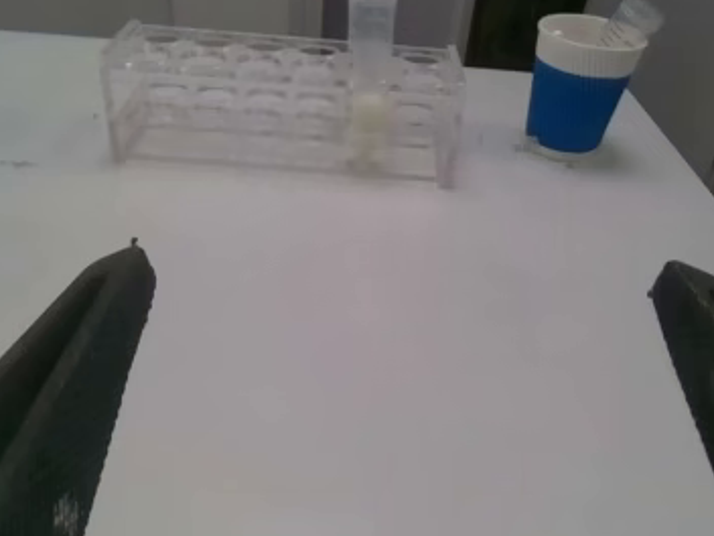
Does the white blue-banded cup at (585, 68) measure under 3 centimeters across? True or false?
false

which direction does the white blue-banded cup at (585, 68) have to move sideways to be centered in the pic?
left

Tell me: right or left, which way does the test tube at (633, 21) have to move to be centred across the width of the photo?
left

